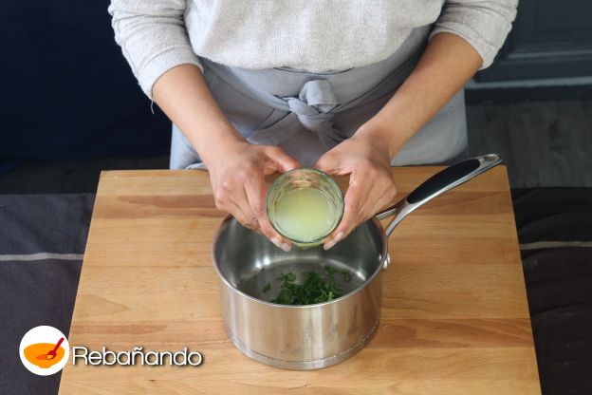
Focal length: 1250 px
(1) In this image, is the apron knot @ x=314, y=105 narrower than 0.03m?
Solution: no
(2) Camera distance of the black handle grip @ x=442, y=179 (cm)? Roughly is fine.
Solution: 126cm
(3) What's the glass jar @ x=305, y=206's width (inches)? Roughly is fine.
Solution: 3in
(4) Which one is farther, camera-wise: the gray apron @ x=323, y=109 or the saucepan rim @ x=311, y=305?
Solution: the gray apron
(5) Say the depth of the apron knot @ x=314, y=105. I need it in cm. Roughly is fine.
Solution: 145cm
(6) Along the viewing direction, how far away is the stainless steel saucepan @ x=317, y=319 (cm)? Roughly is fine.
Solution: 117cm
